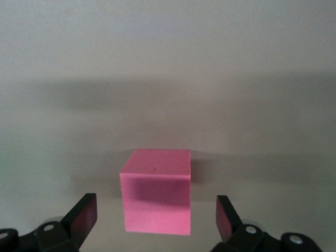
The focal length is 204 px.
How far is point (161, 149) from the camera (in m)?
0.221
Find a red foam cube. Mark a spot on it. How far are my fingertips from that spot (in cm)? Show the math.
Where the fingertips would meet: pixel (157, 205), depth ≈ 16.4 cm
Red foam cube: pixel (155, 197), depth ≈ 16.6 cm
Forward = object depth − fingertip depth = 16.6 − 16.4 = 0.2 cm
Right of the fingertips ≈ -0.1 cm
Down from the fingertips ≈ -0.5 cm
Straight-line distance = √(forward² + right² + down²) = √(0.2² + (-0.1)² + (-0.5)²) = 0.5 cm
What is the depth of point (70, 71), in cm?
19.7
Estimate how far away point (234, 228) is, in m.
0.113
